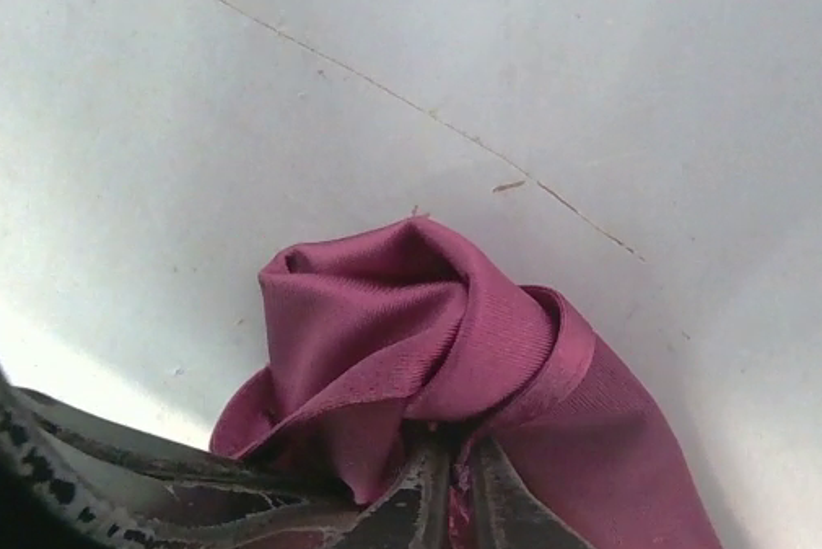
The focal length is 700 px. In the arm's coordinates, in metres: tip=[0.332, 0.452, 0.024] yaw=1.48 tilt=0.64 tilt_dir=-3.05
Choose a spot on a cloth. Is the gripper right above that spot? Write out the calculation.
Cloth: at (411, 336)
Spot straight below the gripper: (464, 432)
Gap right in the image ≈ -0.008 m
Gap up in the image ≈ 0.027 m
Image right, in the arm's axes = (cos(yaw), sin(yaw)) = (cos(1.48), sin(1.48)) = (0.091, 0.996)
Image up, in the arm's axes = (-sin(yaw), cos(yaw)) = (-0.996, 0.091)
Move = gap right × image right + gap up × image up = -0.008 × (0.091, 0.996) + 0.027 × (-0.996, 0.091) = (-0.028, -0.006) m
Target = tip + move = (0.332, 0.452) + (-0.028, -0.006) = (0.304, 0.446) m
Distance to move = √((-0.028)² + (-0.006)²) = 0.029 m
Lined up (within 0.02 m)? 0.029 ≥ 0.02, so no
